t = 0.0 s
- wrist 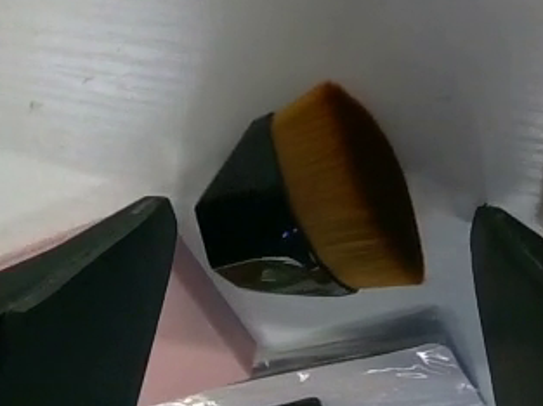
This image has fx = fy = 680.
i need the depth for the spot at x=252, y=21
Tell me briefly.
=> Looks like 13.3 cm.
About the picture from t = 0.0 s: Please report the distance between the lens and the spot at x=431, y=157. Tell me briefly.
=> The depth is 14.3 cm.
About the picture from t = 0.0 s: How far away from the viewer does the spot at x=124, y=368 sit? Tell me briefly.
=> It's 12.6 cm away.
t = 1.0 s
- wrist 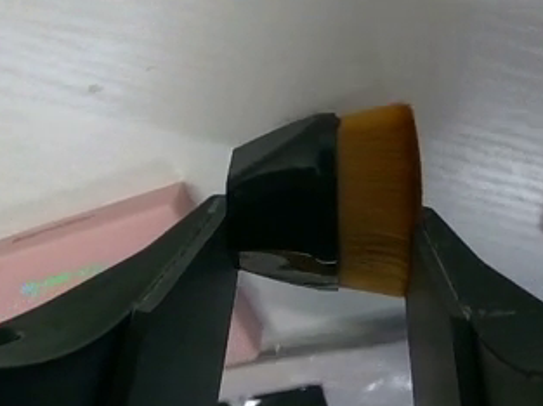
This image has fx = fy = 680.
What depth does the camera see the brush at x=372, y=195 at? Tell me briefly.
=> It's roughly 13.5 cm from the lens.
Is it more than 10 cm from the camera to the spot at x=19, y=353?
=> nope
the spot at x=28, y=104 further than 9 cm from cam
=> yep
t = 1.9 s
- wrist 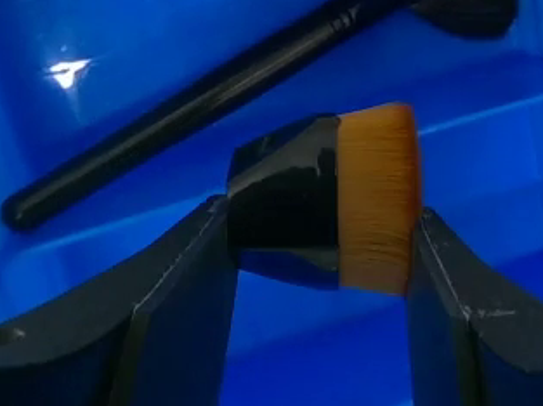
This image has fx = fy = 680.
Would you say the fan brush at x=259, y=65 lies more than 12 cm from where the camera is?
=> yep
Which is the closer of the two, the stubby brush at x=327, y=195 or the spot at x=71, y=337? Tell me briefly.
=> Should be the spot at x=71, y=337.
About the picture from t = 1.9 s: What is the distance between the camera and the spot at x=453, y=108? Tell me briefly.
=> It's roughly 19.7 cm from the lens.
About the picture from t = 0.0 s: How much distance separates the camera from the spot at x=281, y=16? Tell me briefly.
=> Roughly 13.1 cm from the viewpoint.
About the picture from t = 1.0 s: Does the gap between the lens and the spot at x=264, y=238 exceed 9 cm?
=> yep
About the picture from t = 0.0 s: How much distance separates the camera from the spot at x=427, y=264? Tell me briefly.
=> 16.0 cm from the camera.
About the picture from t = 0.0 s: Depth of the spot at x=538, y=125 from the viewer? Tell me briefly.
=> Looks like 13.5 cm.
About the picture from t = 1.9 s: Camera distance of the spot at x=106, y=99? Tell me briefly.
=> The camera is 22.2 cm from the spot at x=106, y=99.
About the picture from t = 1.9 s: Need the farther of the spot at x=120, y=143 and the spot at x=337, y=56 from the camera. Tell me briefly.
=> I think the spot at x=337, y=56.
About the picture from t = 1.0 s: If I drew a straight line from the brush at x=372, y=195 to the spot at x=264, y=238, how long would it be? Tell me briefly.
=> Roughly 2.4 cm in a straight line.
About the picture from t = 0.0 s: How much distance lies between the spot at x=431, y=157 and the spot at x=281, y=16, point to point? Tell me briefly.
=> Roughly 4.3 cm in a straight line.
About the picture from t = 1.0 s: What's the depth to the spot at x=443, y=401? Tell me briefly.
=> I'd say 9.6 cm.
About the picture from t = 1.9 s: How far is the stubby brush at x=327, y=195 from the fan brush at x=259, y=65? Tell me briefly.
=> It comes to 8.1 cm.
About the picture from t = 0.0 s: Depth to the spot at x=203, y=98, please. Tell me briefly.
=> About 14.4 cm.
